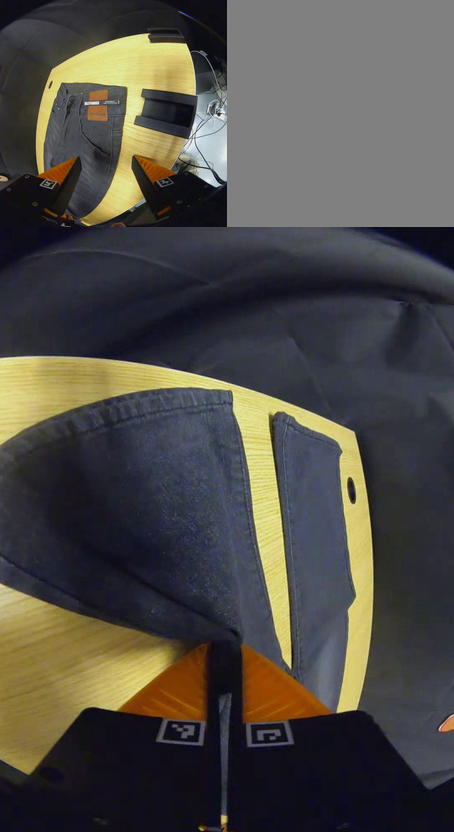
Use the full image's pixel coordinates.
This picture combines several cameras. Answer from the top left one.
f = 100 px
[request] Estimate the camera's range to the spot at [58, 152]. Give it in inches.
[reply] The spot at [58, 152] sits about 10.0 inches away.
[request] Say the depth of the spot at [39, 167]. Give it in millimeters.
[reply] It's roughly 526 millimeters from the lens.
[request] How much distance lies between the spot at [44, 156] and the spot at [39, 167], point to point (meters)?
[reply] Somewhere around 0.396 meters.
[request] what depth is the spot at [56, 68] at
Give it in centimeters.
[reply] The spot at [56, 68] sits about 53.8 centimeters away.
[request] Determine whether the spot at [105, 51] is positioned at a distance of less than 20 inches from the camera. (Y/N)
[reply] Y
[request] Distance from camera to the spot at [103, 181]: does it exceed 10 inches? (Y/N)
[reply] N
